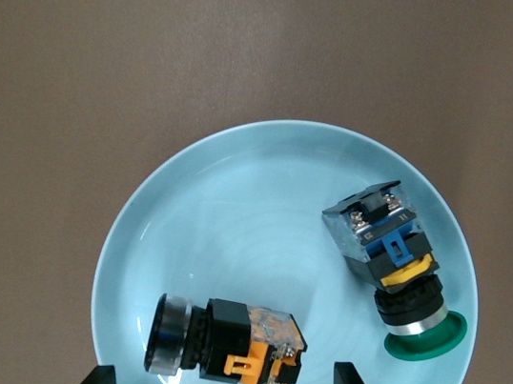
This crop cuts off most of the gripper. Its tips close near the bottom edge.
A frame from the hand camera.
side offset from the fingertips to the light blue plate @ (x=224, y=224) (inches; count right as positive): -0.1
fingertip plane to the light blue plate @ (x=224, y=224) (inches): 1.2
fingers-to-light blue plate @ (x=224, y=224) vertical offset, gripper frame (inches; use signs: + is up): 2.5
